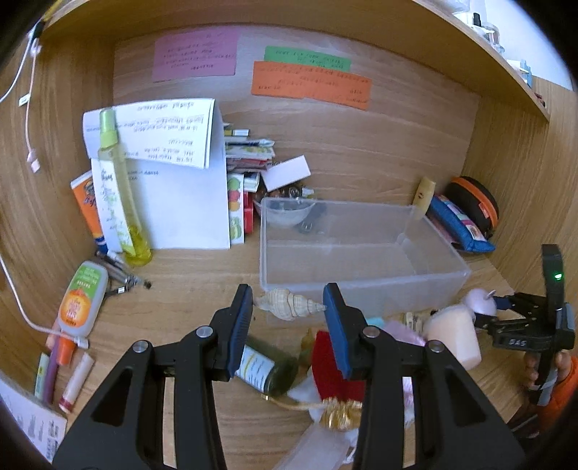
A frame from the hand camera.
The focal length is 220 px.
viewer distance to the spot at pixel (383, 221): 34.2 cm
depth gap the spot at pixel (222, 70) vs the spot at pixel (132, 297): 5.0 cm
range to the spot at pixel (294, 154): 38.3 cm
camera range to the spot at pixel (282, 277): 29.0 cm
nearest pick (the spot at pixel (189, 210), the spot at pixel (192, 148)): the spot at pixel (192, 148)
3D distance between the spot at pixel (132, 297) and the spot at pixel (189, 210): 14.3 cm
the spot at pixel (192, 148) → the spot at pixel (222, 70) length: 19.7 cm
